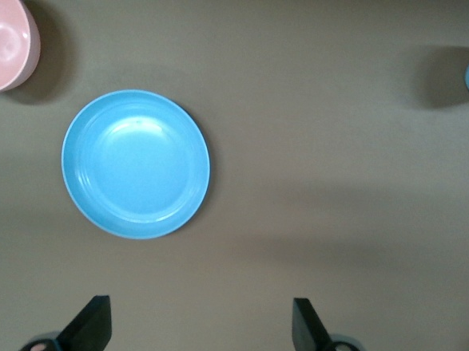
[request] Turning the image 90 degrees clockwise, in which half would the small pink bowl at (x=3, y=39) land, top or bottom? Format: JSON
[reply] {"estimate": "top"}
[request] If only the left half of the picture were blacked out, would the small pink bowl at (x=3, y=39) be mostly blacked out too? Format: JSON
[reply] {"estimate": "yes"}
